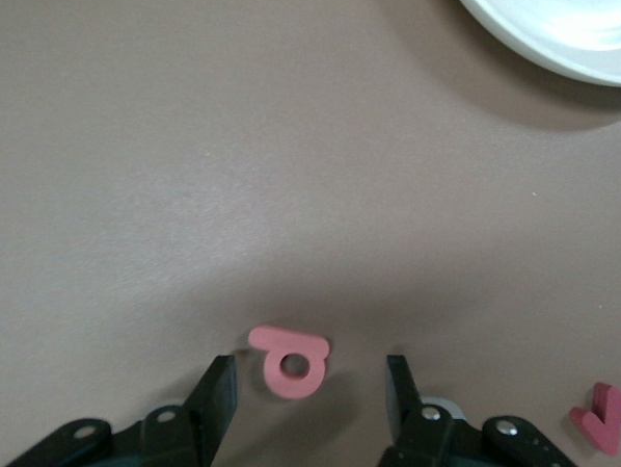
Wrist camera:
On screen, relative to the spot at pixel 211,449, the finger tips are higher.
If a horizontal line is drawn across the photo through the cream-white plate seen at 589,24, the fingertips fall below it.
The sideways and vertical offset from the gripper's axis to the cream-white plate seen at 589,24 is 13.6 centimeters to the right and 15.6 centimeters up.
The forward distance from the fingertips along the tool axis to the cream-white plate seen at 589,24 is 4.8 centimeters.
